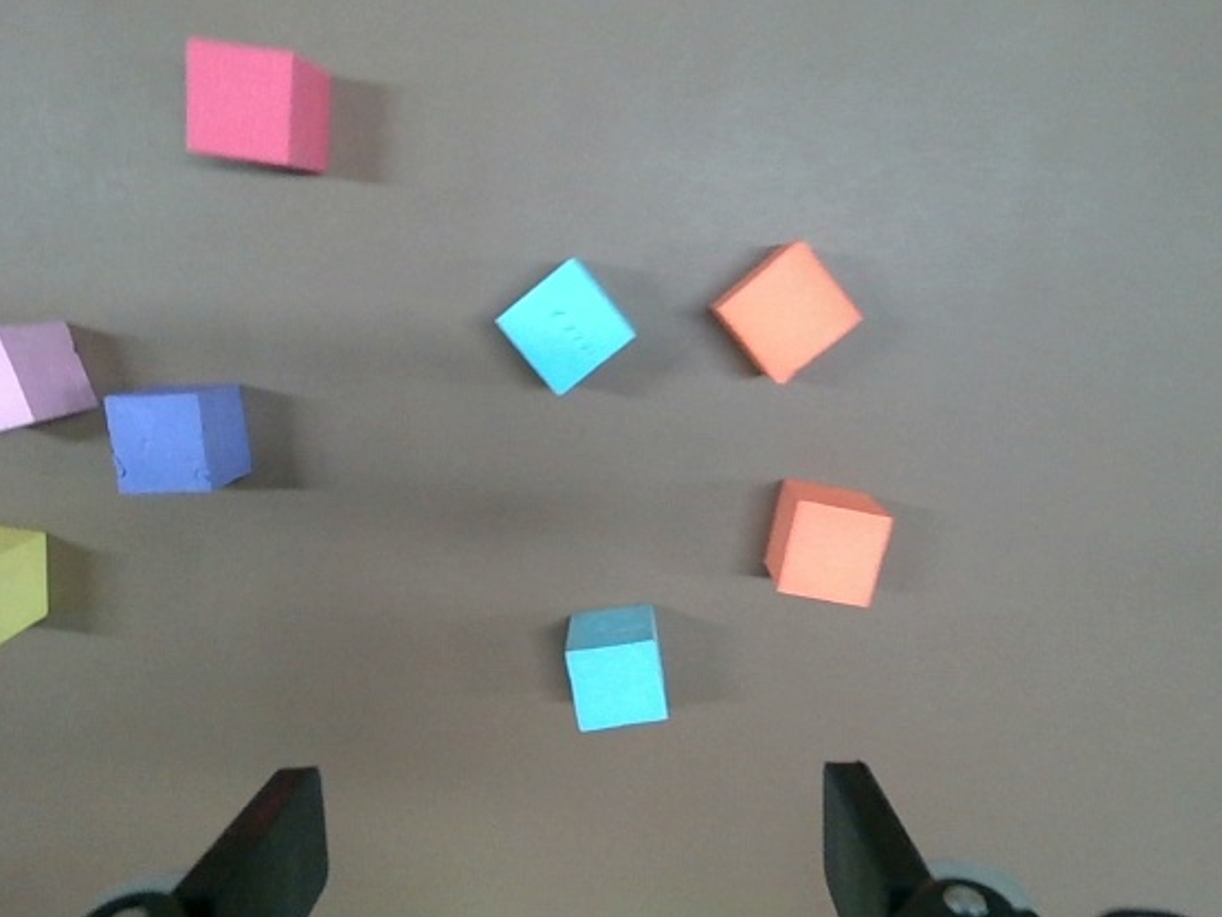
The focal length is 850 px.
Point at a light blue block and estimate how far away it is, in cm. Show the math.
Pixel: (616, 667)
Edges: (607, 610), (623, 727)
Span in pixels = sqrt((623 - 607)**2 + (727 - 610)**2) = 118 px
Physical span ~ 8.0 cm
Distance from the camera = focal length * physical span / span in pixels = 850 * 8.0 / 118 = 57.6 cm
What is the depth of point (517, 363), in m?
0.569
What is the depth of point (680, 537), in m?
0.595
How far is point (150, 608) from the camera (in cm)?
61.2
